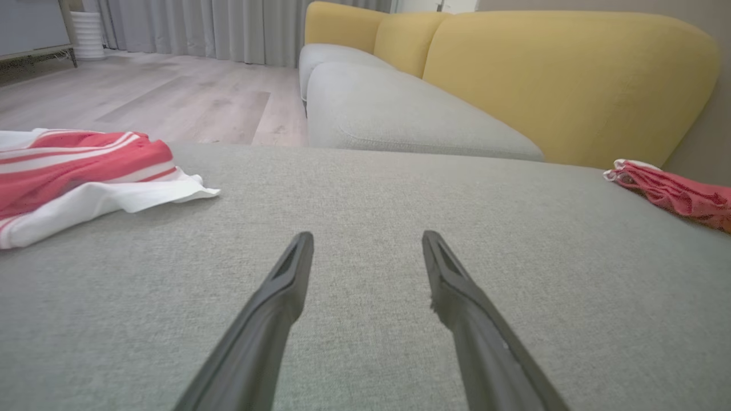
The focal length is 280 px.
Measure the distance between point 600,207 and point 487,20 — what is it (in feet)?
3.476

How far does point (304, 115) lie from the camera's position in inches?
70.45

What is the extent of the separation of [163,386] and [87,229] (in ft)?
0.458

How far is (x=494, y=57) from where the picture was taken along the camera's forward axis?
3.213 feet

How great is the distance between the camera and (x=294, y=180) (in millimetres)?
281

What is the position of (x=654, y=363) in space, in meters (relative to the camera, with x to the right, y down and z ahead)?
(0.186, 0.094, 0.169)

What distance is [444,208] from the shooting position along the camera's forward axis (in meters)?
0.271

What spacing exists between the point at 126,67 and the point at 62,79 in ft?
1.914

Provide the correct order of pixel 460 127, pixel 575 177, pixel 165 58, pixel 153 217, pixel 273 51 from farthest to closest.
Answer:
pixel 273 51 > pixel 165 58 > pixel 460 127 > pixel 575 177 > pixel 153 217

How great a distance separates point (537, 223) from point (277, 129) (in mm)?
1466

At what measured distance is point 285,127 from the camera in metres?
1.550

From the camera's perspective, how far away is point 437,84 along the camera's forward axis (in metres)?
1.379

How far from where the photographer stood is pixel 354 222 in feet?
0.764

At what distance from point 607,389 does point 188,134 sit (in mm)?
1559

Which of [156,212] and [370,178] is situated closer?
[156,212]

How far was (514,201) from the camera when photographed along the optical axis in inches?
12.08

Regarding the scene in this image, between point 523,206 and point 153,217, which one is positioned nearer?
point 153,217

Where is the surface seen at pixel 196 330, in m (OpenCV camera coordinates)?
(-0.089, 0.058, 0.144)

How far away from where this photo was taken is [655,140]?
652mm

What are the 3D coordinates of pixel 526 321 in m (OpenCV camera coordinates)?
(0.104, 0.066, 0.179)

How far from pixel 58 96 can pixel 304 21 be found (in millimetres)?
2443

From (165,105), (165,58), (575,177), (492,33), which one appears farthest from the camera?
(165,58)

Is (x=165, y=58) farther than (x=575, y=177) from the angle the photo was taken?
Yes
